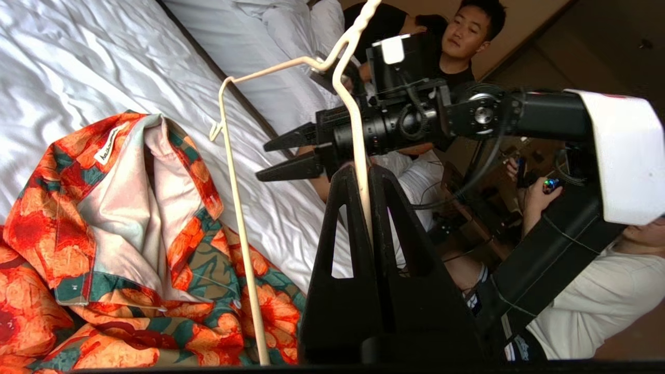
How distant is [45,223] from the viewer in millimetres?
317

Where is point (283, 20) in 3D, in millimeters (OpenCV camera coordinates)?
(-214, -754, 1455)

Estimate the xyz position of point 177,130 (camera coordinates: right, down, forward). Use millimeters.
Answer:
(-198, -80, 426)

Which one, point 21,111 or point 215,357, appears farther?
point 21,111

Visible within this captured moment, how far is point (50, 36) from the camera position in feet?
1.804

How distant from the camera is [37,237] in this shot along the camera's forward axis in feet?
1.026

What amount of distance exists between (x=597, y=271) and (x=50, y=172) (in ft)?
4.755

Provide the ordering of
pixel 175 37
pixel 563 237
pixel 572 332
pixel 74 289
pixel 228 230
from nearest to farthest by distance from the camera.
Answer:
pixel 74 289 < pixel 563 237 < pixel 228 230 < pixel 175 37 < pixel 572 332

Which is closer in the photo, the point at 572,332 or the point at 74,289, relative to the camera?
the point at 74,289

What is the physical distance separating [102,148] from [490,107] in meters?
0.419

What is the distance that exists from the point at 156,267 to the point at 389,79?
0.321 m

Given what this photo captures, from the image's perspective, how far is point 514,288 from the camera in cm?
42.6

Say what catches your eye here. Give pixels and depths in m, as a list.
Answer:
- shirt (130, 208): 0.377 m

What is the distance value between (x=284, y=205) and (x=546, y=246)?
46.3 cm

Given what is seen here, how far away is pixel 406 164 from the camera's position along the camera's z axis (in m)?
1.536

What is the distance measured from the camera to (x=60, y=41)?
0.557 meters

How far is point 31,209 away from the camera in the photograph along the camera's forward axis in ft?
1.047

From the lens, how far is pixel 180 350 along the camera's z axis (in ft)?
0.998
